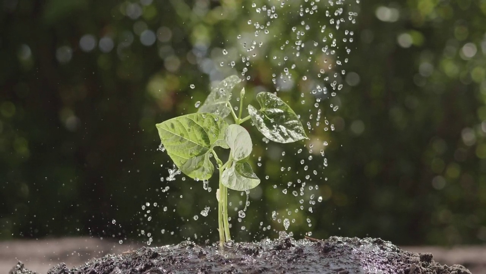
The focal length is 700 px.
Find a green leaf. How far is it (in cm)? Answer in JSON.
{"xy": [193, 141], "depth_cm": 64.3}
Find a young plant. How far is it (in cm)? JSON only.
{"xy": [234, 138], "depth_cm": 62.9}
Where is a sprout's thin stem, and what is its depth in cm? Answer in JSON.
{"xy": [220, 211], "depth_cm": 68.4}
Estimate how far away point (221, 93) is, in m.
0.700
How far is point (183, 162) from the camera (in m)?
0.647
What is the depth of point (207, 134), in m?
0.643
